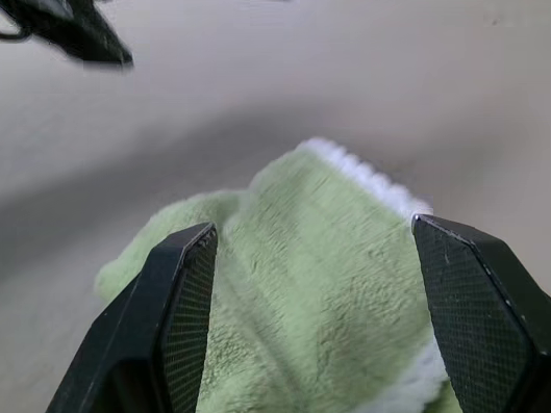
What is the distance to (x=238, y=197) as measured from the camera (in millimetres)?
210

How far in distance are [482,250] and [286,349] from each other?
9.4 centimetres

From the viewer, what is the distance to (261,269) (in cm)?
17.8

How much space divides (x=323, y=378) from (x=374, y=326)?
0.084 ft

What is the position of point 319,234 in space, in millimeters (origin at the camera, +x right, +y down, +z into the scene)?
(19, 12, 180)

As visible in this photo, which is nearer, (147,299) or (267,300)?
(147,299)

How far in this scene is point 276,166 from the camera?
0.704ft

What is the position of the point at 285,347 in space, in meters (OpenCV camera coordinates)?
(0.004, 0.052, 0.150)

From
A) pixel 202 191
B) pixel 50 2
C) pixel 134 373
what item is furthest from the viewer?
pixel 202 191

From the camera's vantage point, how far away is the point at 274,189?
204 mm

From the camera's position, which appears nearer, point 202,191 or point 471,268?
point 471,268

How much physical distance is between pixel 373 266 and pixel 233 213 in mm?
76

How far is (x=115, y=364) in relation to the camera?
5.8 cm

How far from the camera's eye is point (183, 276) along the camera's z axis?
0.238 feet

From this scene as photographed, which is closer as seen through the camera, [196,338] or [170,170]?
[196,338]

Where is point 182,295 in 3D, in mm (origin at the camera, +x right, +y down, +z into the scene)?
(-16, 16, 71)

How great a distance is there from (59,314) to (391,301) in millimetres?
163

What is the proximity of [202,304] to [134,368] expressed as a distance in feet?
0.086

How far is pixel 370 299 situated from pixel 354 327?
0.012 metres

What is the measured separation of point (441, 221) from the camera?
0.313 feet

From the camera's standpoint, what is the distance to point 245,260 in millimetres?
184

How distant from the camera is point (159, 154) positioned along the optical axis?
281mm

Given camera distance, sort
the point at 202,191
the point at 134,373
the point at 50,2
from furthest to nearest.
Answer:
1. the point at 202,191
2. the point at 50,2
3. the point at 134,373
